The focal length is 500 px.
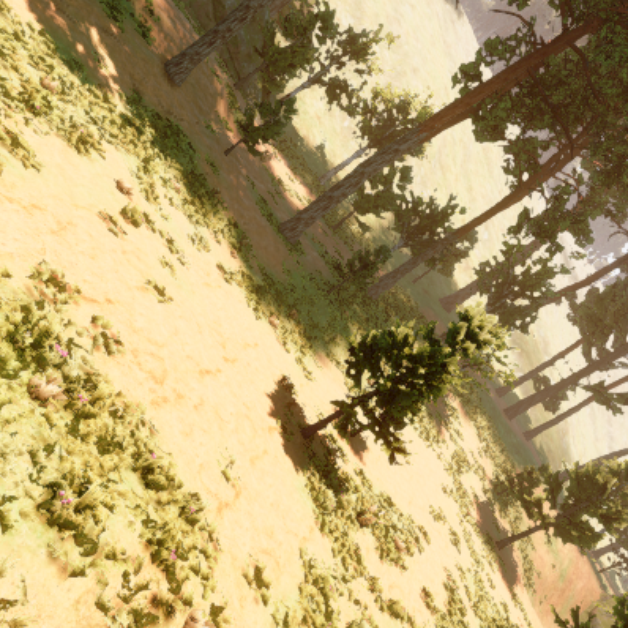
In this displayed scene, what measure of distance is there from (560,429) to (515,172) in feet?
151

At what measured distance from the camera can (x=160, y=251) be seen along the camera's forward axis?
12817 mm

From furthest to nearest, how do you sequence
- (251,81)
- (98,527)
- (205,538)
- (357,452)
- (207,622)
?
(251,81), (357,452), (205,538), (207,622), (98,527)

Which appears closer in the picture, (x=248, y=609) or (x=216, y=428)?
(x=248, y=609)

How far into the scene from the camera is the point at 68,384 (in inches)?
271

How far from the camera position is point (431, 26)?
69.6 m

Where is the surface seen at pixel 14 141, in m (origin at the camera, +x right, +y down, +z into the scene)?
(-5.70, -3.27, 9.85)

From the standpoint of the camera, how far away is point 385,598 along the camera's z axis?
41.2 ft

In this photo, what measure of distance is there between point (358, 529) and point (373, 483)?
3.31 metres

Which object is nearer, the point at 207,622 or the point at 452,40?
the point at 207,622

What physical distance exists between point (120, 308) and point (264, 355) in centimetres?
671

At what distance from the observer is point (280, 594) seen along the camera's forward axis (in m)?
8.97

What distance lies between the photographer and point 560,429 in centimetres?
6242

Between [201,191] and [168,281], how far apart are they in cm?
715

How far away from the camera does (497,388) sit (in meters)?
43.7

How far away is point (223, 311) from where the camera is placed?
14.8m

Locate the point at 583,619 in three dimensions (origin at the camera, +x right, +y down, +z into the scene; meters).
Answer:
(18.76, 21.34, 34.10)

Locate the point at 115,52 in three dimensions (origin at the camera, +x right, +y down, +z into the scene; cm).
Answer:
(-627, -823, 1645)

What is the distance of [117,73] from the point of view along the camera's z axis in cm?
1609

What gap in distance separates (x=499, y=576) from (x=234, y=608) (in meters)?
20.7

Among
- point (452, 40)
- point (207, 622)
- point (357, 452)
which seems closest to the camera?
point (207, 622)

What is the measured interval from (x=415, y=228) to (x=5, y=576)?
99.7 ft

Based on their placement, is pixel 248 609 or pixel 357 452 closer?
pixel 248 609
